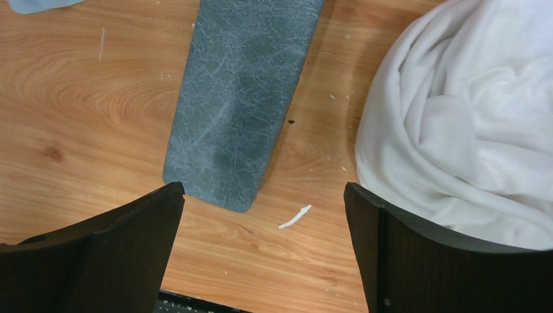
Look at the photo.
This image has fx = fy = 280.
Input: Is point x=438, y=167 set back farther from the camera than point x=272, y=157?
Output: no
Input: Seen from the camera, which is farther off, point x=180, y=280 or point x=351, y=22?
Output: Point x=180, y=280, by depth.
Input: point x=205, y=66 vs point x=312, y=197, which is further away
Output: Point x=312, y=197 is more distant.
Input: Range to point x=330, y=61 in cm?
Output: Close to 19.0 cm.
